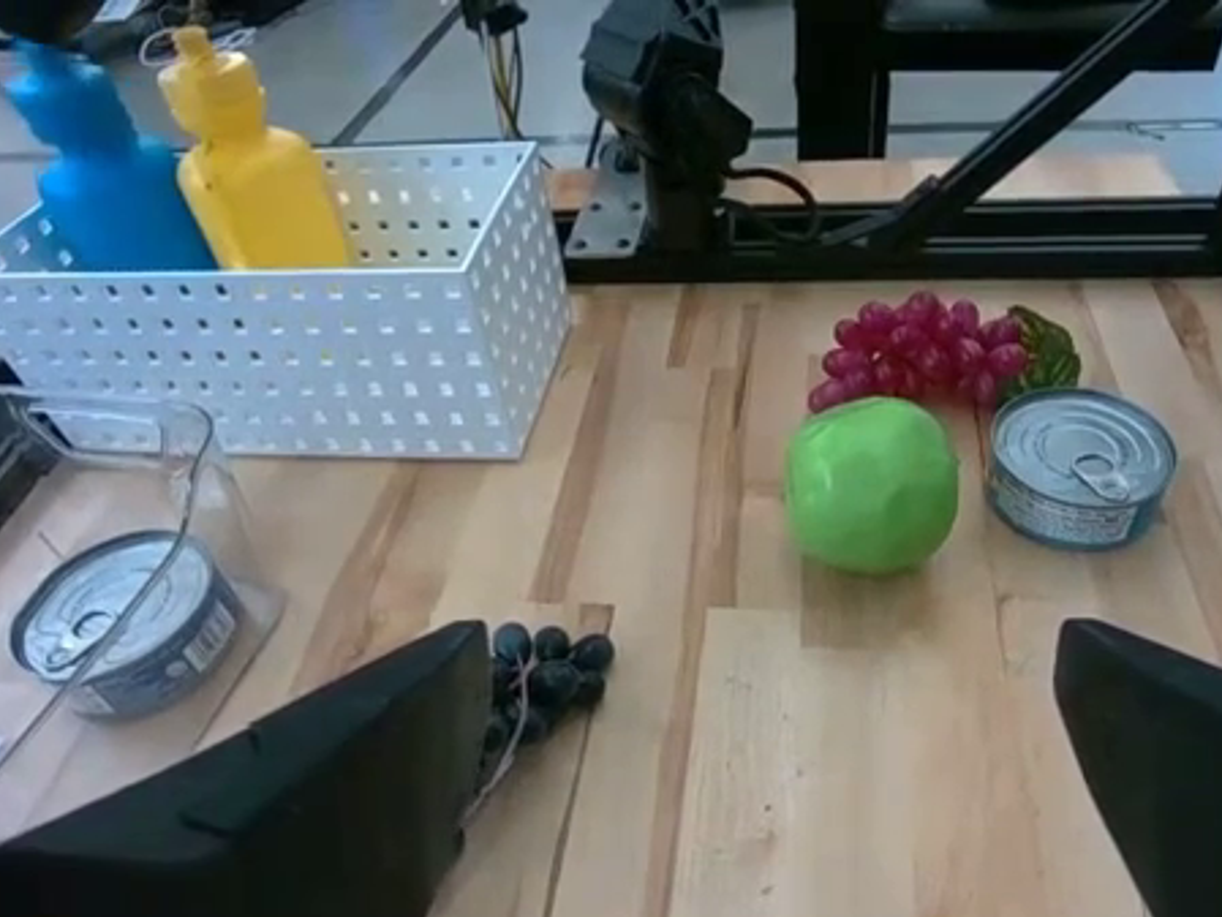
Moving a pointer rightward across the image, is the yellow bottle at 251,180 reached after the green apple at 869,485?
no
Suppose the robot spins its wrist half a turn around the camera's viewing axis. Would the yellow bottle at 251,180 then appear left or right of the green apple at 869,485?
right
